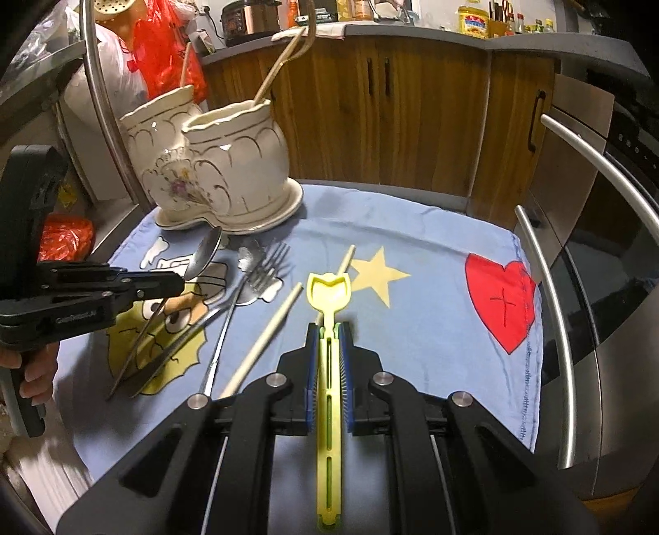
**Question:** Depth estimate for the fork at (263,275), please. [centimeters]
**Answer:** ~20 cm

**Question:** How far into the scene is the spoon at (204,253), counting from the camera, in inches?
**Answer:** ~7 in

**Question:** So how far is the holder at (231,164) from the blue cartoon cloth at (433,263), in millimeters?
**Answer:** ~175 mm

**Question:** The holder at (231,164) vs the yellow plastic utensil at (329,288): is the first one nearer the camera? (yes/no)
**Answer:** no

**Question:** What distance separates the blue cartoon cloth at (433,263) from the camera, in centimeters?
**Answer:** ~19 cm

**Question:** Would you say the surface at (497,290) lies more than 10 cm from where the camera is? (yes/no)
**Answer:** yes

